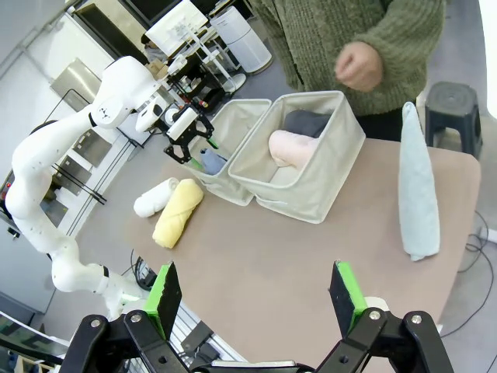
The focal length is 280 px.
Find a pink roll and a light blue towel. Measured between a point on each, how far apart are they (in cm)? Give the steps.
Pink roll: at (293, 149), depth ≈ 68.6 cm
Light blue towel: at (418, 206), depth ≈ 41.9 cm
Difference across the image ≈ 21.8 cm
Depth difference = 68.6 − 41.9 = 26.7 cm
Distance = √(difference across the image² + depth difference²) = √(21.8² + 26.7²) = 34.5 cm
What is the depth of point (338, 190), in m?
0.626
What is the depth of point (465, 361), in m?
0.802
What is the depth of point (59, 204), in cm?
369.1
